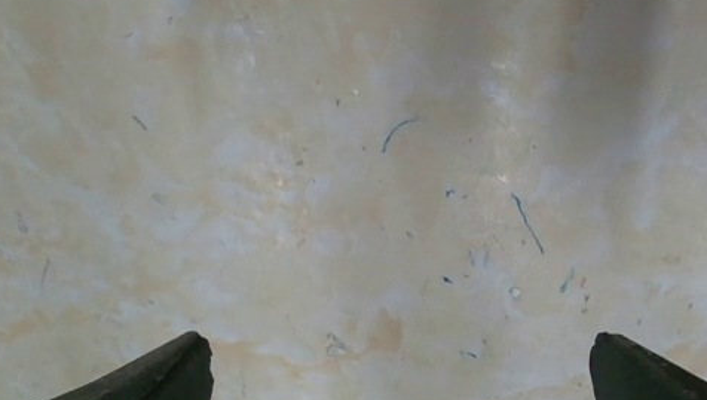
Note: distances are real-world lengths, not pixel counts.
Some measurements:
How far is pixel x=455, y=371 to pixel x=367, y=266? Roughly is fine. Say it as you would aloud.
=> six centimetres
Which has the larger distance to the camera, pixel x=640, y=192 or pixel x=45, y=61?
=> pixel x=45, y=61
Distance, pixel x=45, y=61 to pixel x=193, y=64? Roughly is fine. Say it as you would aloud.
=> seven centimetres
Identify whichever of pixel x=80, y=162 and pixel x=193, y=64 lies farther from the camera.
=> pixel x=80, y=162
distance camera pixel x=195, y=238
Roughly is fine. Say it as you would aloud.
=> twenty-seven centimetres
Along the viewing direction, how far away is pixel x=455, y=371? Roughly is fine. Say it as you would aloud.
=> twenty-five centimetres
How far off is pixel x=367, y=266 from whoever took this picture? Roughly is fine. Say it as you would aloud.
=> twenty-five centimetres
